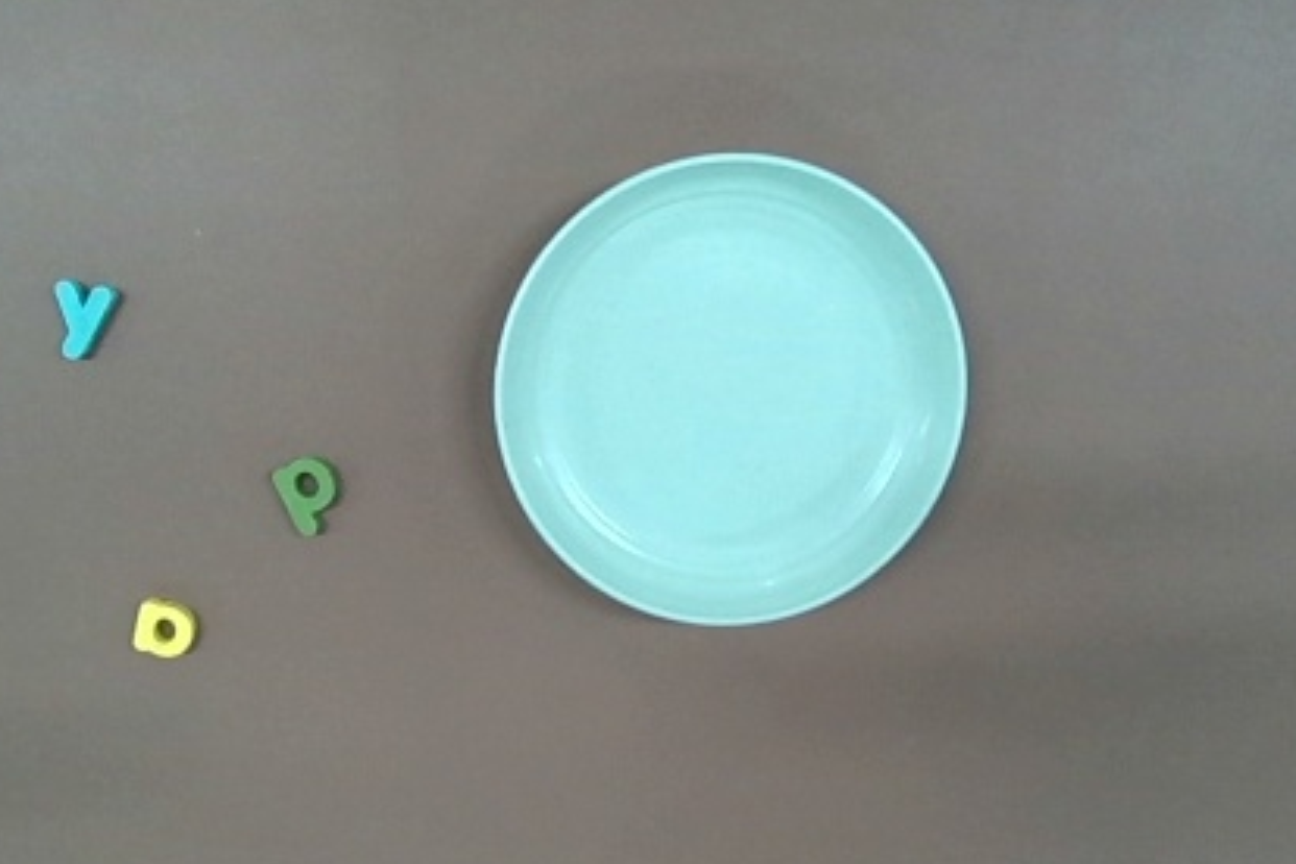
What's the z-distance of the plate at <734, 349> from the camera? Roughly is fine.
52 cm or so.
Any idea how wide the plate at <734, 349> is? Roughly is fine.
Best guess: 20 cm.
